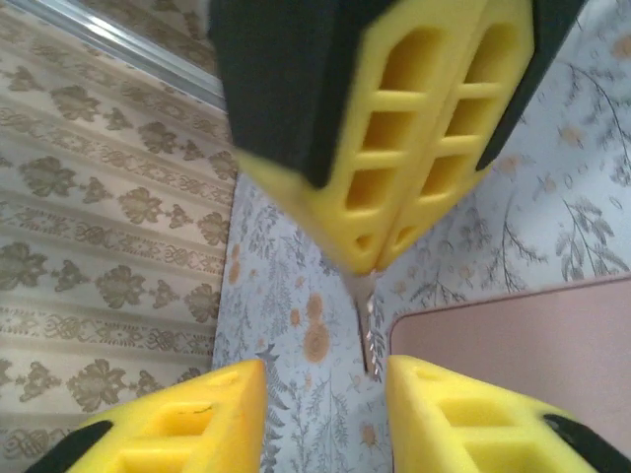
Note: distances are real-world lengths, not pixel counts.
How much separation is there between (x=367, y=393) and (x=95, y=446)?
0.327 m

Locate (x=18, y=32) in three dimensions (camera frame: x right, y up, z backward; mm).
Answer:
(-473, 323, -599)

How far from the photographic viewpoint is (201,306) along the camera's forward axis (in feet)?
2.152

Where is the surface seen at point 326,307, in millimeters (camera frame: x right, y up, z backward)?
(9, -80, -437)

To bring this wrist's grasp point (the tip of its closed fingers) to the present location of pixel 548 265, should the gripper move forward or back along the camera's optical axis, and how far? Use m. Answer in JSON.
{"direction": "forward", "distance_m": 0.169}

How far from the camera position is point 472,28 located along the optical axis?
0.188 ft

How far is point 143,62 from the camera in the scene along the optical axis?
70.6 cm

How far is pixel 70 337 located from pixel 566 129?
61.9cm

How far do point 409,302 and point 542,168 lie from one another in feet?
0.501

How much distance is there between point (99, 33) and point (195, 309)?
505 mm

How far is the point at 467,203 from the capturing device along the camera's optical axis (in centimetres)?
32.9

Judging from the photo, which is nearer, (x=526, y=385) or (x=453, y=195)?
(x=453, y=195)

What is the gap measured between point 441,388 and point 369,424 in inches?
12.02

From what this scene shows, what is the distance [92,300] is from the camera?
55.6cm

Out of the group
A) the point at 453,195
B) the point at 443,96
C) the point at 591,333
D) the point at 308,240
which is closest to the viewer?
the point at 443,96

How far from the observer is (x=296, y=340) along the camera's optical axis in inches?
18.26

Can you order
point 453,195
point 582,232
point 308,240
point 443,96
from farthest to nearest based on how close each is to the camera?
point 308,240, point 582,232, point 453,195, point 443,96

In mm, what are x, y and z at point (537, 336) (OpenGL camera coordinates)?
(101, -46, -176)

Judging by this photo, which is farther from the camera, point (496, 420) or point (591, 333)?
point (591, 333)

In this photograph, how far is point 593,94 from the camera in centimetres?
27.1

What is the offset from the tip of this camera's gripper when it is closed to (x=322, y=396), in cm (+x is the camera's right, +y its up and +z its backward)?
(0.2, -13.2, -30.6)

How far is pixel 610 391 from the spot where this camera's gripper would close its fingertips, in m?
0.130

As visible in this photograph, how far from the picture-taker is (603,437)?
0.149 m

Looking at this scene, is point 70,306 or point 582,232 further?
point 70,306

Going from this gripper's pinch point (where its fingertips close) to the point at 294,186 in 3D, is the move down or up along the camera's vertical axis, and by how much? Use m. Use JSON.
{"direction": "up", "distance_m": 0.043}

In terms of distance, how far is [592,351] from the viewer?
159 millimetres

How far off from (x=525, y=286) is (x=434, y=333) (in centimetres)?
9.8
